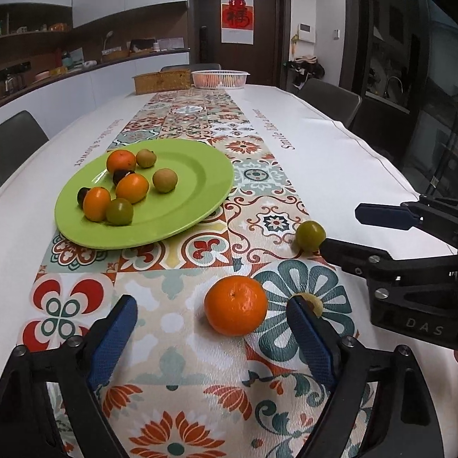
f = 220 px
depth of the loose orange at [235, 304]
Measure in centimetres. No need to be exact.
The depth is 12 cm.
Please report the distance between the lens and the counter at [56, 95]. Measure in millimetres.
The camera is 914 mm from the counter at [56, 95].
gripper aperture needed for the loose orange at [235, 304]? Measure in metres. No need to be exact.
I'd say 0.04 m.
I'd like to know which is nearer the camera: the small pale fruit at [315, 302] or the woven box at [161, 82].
That's the small pale fruit.
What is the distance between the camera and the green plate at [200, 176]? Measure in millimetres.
The camera is 249 mm from the green plate at [200, 176].
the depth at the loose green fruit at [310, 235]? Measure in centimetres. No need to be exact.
Estimated at 17 cm.
